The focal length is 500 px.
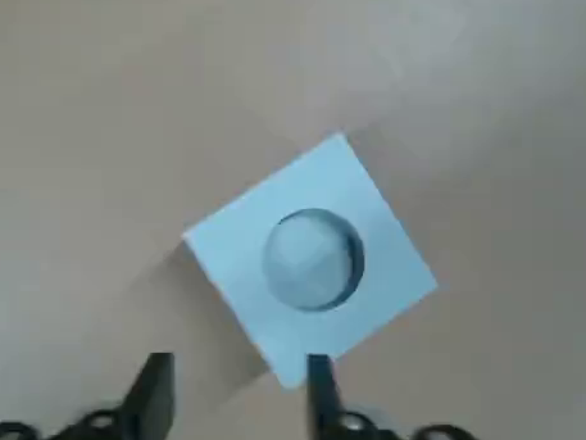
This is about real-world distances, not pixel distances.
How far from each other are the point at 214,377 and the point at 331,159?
0.541 ft

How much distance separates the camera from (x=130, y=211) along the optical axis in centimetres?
31.1

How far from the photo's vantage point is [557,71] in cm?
34.7

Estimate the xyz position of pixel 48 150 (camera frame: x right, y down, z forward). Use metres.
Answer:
(-0.154, -0.044, 0.304)

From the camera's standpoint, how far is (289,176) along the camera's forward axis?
0.241m

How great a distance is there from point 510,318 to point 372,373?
0.102 m

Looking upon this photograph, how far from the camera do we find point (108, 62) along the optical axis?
308mm

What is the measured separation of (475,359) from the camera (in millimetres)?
340

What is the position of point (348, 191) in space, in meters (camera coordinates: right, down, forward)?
(0.027, -0.014, 0.245)

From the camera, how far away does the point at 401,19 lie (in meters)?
0.333

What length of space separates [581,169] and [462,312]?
0.129m

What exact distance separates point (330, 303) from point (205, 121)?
0.473 feet

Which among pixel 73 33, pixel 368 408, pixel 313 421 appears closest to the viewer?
pixel 313 421

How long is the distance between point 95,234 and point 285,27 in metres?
0.181

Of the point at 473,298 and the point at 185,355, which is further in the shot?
the point at 473,298

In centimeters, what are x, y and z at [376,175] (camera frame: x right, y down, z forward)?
(5.4, -3.0, 33.1)

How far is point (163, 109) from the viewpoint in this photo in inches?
12.33

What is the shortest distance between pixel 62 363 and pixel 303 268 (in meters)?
0.172

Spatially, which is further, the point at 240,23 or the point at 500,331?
the point at 500,331

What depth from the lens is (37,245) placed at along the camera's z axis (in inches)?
11.94

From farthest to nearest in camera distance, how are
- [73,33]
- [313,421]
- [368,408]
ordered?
[368,408] → [73,33] → [313,421]

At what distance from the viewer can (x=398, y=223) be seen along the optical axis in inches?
9.78

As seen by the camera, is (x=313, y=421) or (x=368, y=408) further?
(x=368, y=408)
